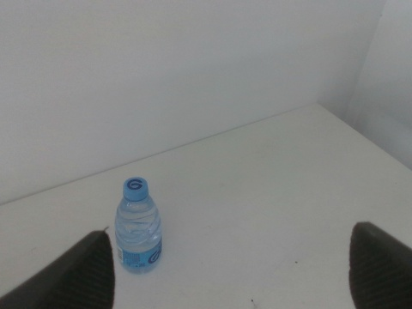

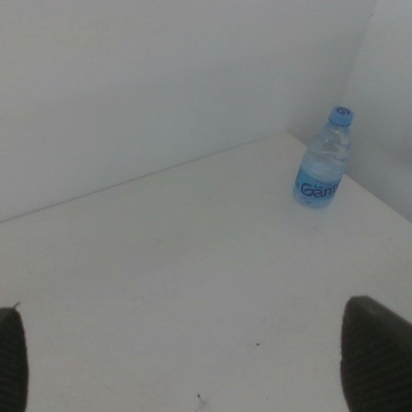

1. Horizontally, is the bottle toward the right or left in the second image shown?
Right.
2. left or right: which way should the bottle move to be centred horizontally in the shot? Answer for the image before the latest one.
Right.
